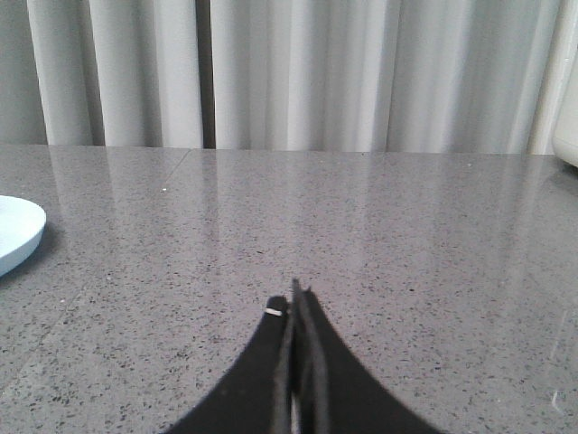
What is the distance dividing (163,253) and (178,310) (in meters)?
0.086

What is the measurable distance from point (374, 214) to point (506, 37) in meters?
0.396

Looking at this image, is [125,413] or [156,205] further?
[156,205]

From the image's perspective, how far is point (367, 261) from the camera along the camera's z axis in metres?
0.364

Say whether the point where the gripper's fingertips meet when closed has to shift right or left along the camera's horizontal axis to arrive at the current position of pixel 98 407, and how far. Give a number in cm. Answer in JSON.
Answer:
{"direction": "left", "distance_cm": 9.3}

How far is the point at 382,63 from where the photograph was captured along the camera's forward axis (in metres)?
0.656

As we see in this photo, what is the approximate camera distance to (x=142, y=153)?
26.54 inches

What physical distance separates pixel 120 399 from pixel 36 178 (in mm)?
414

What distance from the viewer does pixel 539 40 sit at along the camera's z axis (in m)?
0.657

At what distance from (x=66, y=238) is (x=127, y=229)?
5.1cm

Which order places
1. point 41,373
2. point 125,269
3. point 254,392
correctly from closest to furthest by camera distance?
point 254,392 → point 41,373 → point 125,269

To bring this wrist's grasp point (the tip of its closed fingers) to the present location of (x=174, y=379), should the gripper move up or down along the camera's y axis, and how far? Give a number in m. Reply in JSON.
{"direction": "down", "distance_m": 0.059}

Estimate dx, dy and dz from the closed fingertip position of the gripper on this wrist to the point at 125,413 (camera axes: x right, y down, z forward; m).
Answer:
(-0.080, 0.066, 0.097)

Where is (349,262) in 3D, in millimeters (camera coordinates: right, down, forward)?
(51, 46, 361)

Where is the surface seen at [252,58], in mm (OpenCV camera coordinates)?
(-51, -223, 673)

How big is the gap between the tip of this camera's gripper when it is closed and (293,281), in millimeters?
201

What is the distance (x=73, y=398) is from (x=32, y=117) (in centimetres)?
62.1

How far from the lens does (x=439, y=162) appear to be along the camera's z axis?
0.679m

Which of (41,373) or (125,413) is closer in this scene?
(125,413)

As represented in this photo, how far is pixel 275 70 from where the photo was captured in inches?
26.69

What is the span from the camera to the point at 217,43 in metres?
0.649

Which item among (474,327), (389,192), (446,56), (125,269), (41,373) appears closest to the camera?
(41,373)

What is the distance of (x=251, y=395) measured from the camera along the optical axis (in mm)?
71

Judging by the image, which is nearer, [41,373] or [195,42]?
[41,373]

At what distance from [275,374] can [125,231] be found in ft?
1.181

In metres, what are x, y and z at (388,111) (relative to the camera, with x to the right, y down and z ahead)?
(0.162, -0.149, 0.703)

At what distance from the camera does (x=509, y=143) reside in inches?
28.09
